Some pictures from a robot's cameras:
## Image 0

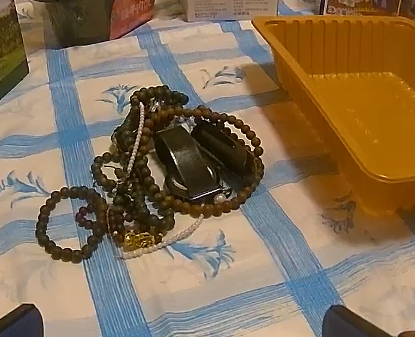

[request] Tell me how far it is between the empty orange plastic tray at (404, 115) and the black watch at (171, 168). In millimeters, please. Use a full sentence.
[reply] As the crow flies, the empty orange plastic tray at (404, 115) to the black watch at (171, 168) is 262 mm.
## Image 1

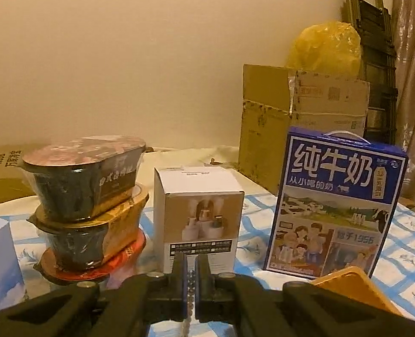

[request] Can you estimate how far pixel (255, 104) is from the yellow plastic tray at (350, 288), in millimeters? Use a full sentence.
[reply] The 3D distance between the yellow plastic tray at (350, 288) and pixel (255, 104) comes to 756 mm.
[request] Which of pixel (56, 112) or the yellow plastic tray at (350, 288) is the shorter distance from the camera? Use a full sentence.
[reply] Pixel (56, 112) and the yellow plastic tray at (350, 288) differ in depth, and the closer of them is the yellow plastic tray at (350, 288).
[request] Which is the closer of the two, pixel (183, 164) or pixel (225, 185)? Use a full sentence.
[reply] Between pixel (225, 185) and pixel (183, 164), the nearer to the camera turns out to be pixel (225, 185).
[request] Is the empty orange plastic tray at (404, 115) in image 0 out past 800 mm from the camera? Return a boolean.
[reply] False
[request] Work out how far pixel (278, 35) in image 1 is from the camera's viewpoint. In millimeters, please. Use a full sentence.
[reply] Relative to the camera, pixel (278, 35) in image 1 sits at a depth of 1439 mm.
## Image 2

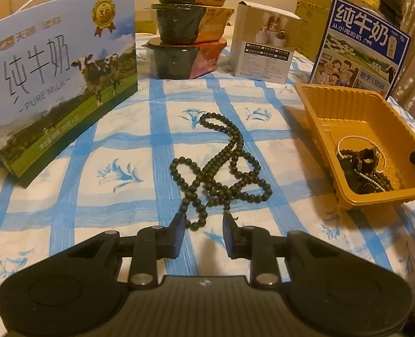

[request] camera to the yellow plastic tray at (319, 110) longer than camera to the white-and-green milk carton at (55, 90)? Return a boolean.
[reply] True
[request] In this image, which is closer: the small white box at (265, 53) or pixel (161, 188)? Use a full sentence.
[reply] Of the small white box at (265, 53) and pixel (161, 188), the lower depth value goes to pixel (161, 188).
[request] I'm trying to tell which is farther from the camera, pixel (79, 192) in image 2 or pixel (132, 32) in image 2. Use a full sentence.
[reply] Between pixel (79, 192) in image 2 and pixel (132, 32) in image 2, the object deeper in the scene is pixel (132, 32) in image 2.
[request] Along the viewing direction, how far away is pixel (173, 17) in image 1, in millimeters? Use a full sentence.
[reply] Pixel (173, 17) in image 1 has a depth from the camera of 1192 mm.
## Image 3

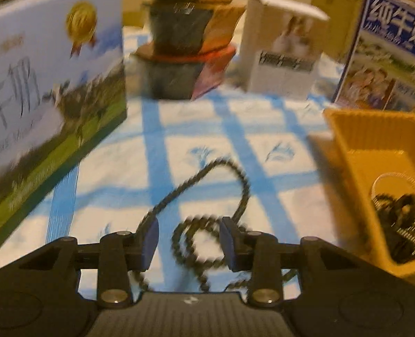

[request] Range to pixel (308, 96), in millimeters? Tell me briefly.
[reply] Pixel (308, 96) sits 525 mm from the camera.
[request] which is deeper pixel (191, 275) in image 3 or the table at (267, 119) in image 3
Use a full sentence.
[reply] Given pixel (191, 275) in image 3 and the table at (267, 119) in image 3, the farther one from the lens is the table at (267, 119) in image 3.
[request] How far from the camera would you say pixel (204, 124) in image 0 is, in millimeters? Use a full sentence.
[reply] The camera's distance to pixel (204, 124) in image 0 comes out to 385 mm.
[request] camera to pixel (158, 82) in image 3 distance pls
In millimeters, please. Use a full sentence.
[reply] In camera coordinates, pixel (158, 82) in image 3 has a depth of 402 mm.
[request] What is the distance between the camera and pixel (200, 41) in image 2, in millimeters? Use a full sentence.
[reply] The camera sees pixel (200, 41) in image 2 at a depth of 390 mm.
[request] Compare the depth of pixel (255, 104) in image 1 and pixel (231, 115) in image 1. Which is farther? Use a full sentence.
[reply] When pixel (255, 104) in image 1 and pixel (231, 115) in image 1 are compared by camera distance, the farther is pixel (231, 115) in image 1.
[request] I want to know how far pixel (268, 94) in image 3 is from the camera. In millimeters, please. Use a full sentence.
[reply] The estimated depth of pixel (268, 94) in image 3 from the camera is 486 mm.
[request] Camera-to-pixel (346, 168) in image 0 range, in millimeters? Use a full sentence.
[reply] The estimated depth of pixel (346, 168) in image 0 from the camera is 343 mm.
